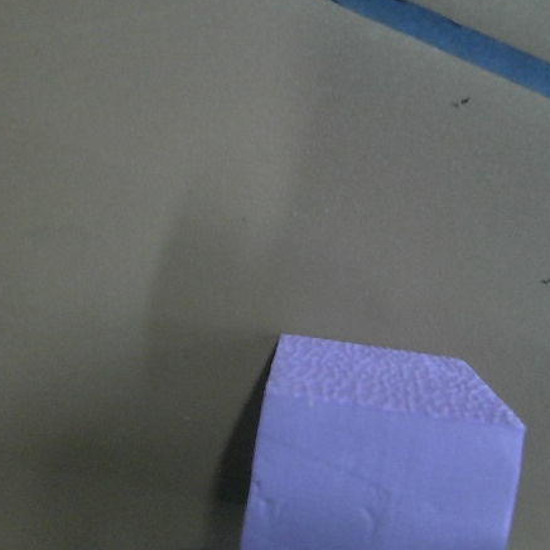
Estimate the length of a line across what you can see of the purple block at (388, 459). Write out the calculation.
True span ≈ 6.0 cm
Edge pixels: (258, 441), (518, 477)
Span in pixels = √((518 − 258)² + (477 − 441)²) = 262 px
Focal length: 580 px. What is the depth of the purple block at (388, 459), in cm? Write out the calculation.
Distance = focal length × true span / span in pixels = 580 × 6.0 / 262 = 13.3 cm
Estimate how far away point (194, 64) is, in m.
0.185
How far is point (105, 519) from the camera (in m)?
0.194
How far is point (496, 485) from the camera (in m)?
0.132
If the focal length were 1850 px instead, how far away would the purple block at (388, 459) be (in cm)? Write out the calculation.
Distance = focal length × true span / span in pixels = 1850 × 6.0 / 262 = 42.4 cm
